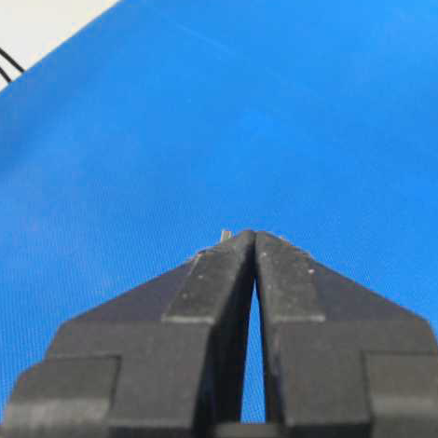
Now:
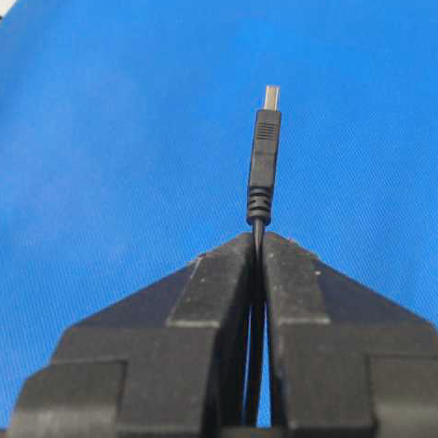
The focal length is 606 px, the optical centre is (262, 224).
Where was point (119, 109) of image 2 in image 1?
[123, 163]
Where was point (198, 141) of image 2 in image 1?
[192, 201]
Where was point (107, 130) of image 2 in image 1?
[109, 178]
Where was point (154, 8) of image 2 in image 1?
[166, 89]
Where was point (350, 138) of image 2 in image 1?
[331, 220]
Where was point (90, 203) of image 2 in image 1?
[83, 238]
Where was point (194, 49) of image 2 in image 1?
[198, 126]
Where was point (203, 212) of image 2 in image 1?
hidden
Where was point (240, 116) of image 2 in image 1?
[233, 187]
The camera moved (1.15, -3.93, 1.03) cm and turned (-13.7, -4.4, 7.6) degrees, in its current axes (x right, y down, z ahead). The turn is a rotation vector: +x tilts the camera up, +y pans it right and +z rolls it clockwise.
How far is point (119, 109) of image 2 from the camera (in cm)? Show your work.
In image 1: (123, 163)
Lens distortion: small
With the camera's turn undone = (123, 163) rotated by (13.7, 4.4, -7.6) degrees = (149, 30)
Parallax in y = 30 - 109 = -79 px
Pixels from centre = 30 - 224 = -194 px
Depth = (focal length · move down - pixels from centre · move ahead) / parallax = (606 · (-3.93) - (-194) · 1.03) / (-79) = (-2381.58 - (-199.82)) / (-79) = -2181.76 / (-79) = 27.6 cm
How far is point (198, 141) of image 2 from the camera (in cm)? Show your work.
In image 1: (192, 201)
Lens distortion: small
With the camera's turn undone = (192, 201) rotated by (13.7, 4.4, -7.6) degrees = (225, 59)
Parallax in y = 59 - 141 = -82 px
Pixels from centre = 59 - 224 = -165 px
Depth = (focal length · move down - pixels from centre · move ahead) / parallax = (606 · (-3.93) - (-165) · 1.03) / (-82) = (-2381.58 - (-169.95)) / (-82) = -2211.63 / (-82) = 27.0 cm
